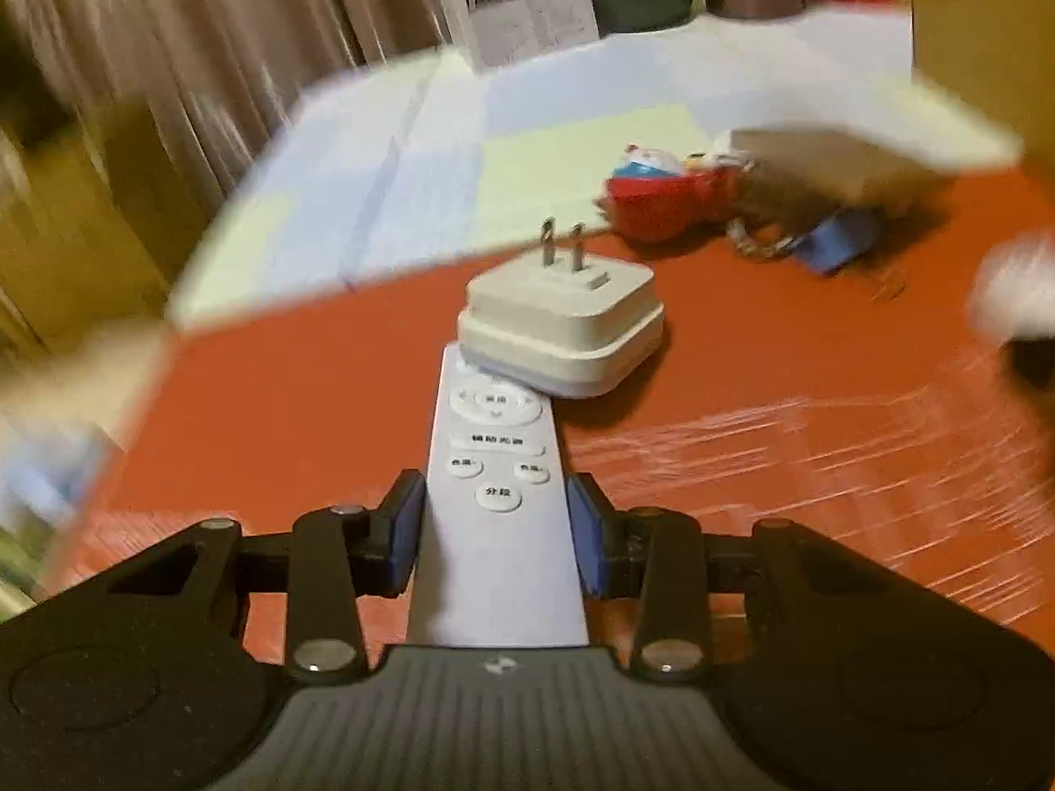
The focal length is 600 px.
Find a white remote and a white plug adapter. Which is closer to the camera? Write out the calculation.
White remote: pixel (495, 580), depth ≈ 11.5 cm
White plug adapter: pixel (565, 322), depth ≈ 17.3 cm
Depths: 11.5 < 17.3
Closer: white remote
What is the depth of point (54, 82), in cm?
130.4
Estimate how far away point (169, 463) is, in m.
0.248
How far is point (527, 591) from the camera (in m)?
0.112
